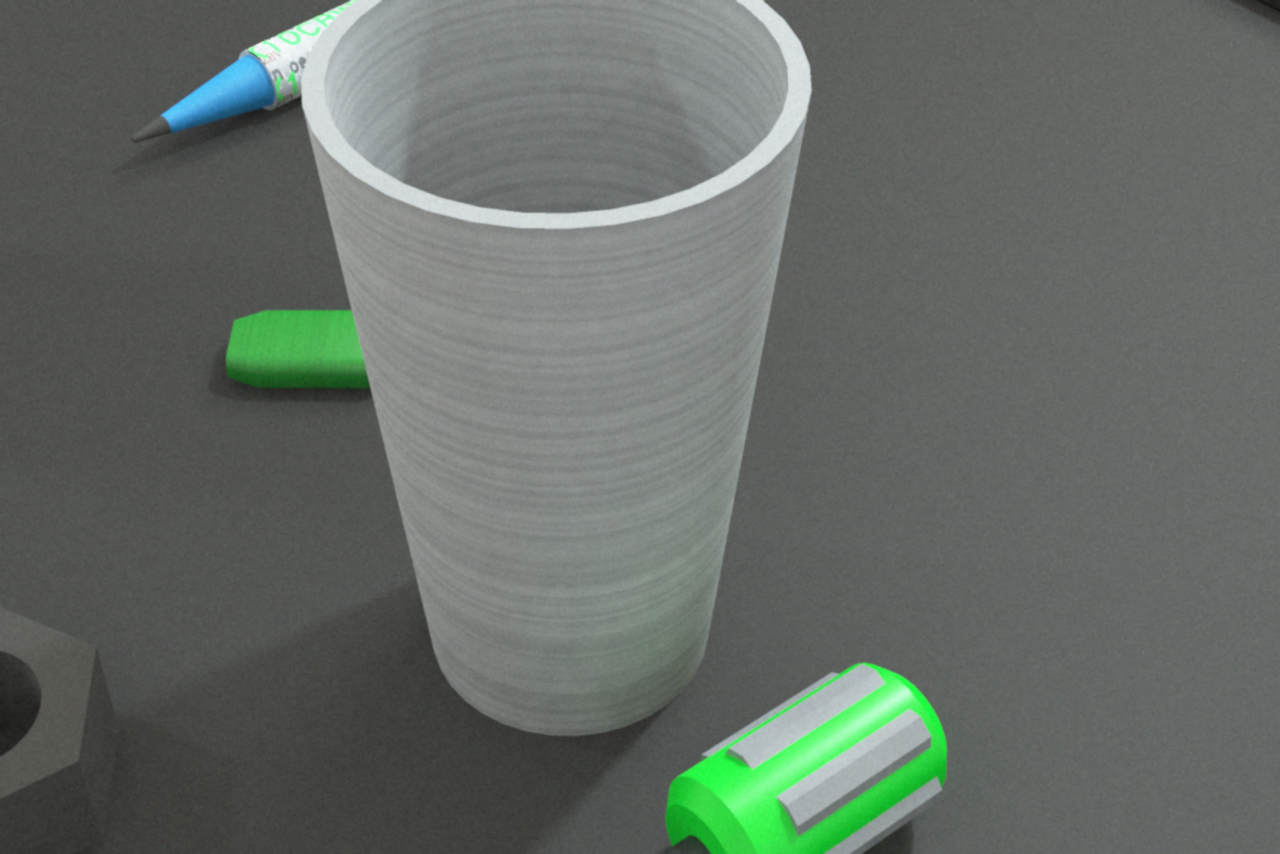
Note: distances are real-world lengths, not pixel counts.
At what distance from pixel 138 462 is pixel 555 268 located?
15.2cm

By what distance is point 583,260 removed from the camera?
0.243m

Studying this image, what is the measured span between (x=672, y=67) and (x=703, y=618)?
8.9 centimetres

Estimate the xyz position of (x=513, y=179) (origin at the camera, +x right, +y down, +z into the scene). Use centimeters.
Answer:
(-2.0, -3.9, 30.8)

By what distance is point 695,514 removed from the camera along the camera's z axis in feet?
0.961

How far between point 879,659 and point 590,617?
0.061 m

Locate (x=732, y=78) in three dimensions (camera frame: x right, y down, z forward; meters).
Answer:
(0.013, -0.050, 0.284)

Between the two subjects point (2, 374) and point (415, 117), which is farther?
point (2, 374)

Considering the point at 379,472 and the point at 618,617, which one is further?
the point at 379,472

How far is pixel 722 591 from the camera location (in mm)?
346

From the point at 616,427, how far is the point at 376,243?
41 millimetres

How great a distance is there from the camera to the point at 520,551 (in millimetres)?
287

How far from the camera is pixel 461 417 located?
269 millimetres

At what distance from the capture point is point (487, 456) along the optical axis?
0.896 ft

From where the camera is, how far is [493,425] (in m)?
0.268

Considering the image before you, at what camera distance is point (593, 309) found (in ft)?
0.820

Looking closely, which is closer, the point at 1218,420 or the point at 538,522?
the point at 538,522

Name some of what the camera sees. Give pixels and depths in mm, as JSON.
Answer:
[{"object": "cup", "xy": [561, 327], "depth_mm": 252}]
